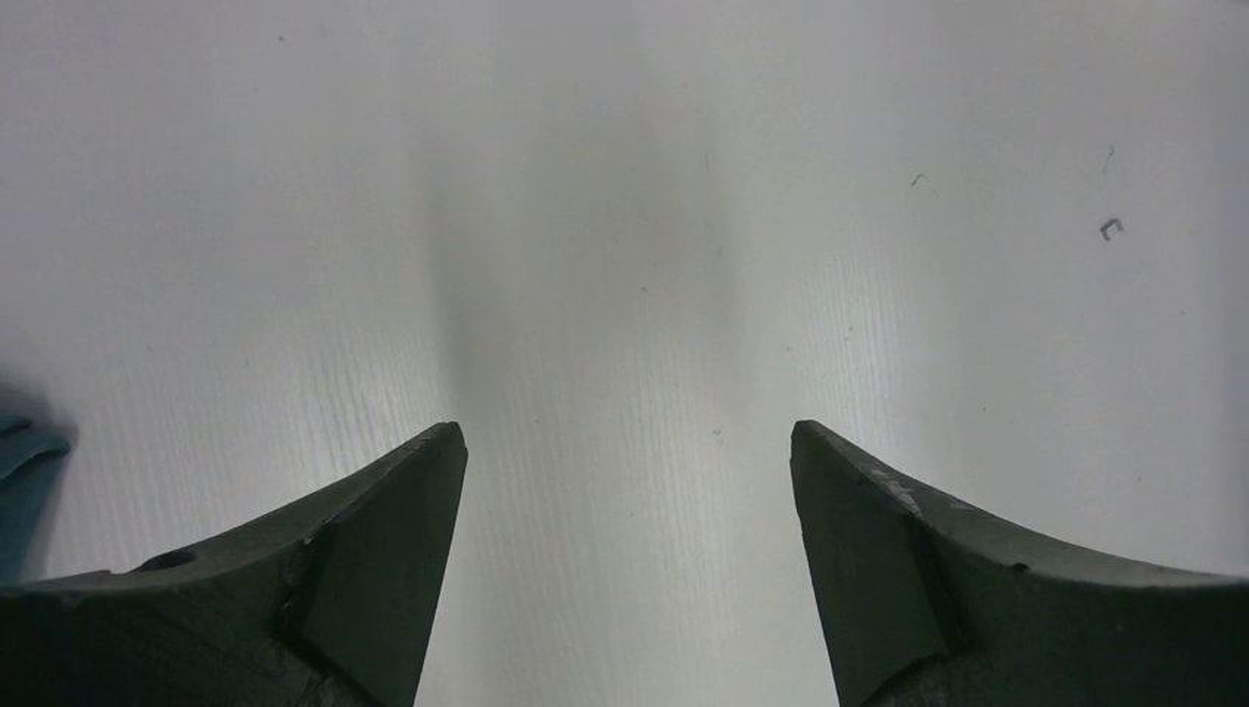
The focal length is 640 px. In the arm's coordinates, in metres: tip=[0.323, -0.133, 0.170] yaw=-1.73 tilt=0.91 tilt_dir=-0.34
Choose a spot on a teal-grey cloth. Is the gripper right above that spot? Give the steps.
Teal-grey cloth: at (33, 445)
Going straight down, the gripper lands at: (554, 397)
Gap right in the picture ≈ -0.199 m
Gap up in the picture ≈ -0.013 m
Picture right, in the arm's axes = (cos(yaw), sin(yaw)) = (cos(-1.73), sin(-1.73)) = (-0.159, -0.987)
Picture up, in the arm's axes = (-sin(yaw), cos(yaw)) = (0.987, -0.159)
Move = gap right × picture right + gap up × picture up = -0.199 × (-0.159, -0.987) + (-0.013) × (0.987, -0.159) = (0.019, 0.198) m
Target = tip + move = (0.323, -0.133) + (0.019, 0.198) = (0.342, 0.065) m
Length of the move = √(0.019² + 0.198²) = 0.199 m
Lined up (within 0.02 m)? 0.199 ≥ 0.02, so no
